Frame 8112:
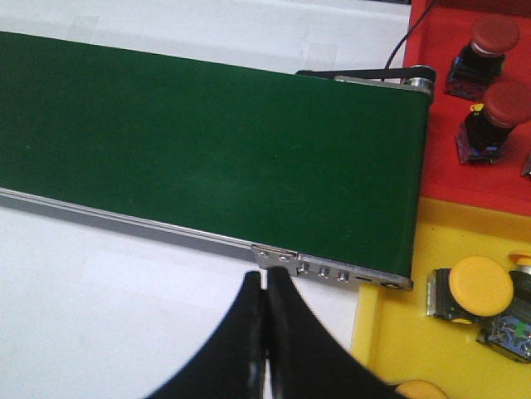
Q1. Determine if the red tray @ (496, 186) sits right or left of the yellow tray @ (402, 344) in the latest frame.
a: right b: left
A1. a

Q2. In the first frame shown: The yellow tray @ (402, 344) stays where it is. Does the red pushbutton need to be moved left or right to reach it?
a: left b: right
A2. a

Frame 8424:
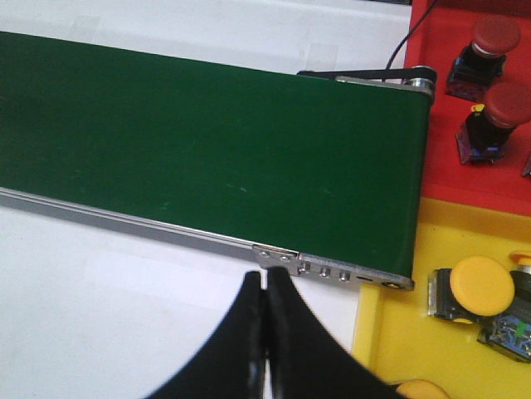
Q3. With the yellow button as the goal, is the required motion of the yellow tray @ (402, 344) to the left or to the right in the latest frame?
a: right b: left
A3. a

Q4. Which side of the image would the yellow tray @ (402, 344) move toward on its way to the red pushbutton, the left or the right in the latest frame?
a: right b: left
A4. a

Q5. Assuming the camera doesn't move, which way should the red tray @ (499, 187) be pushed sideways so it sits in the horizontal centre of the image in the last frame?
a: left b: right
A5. a

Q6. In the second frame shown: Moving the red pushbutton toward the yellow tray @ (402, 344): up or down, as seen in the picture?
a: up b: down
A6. b

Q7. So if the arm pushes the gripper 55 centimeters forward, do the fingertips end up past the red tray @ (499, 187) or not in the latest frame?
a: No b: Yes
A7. b

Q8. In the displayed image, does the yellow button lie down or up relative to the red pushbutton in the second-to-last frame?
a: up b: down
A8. b

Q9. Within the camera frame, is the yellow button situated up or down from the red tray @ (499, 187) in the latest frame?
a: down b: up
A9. a

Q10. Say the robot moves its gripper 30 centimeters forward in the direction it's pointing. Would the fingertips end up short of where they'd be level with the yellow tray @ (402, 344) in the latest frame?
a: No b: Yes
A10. a

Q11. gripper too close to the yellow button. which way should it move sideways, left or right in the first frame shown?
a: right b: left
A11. b

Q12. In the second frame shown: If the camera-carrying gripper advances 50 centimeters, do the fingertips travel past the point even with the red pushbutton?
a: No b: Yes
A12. b

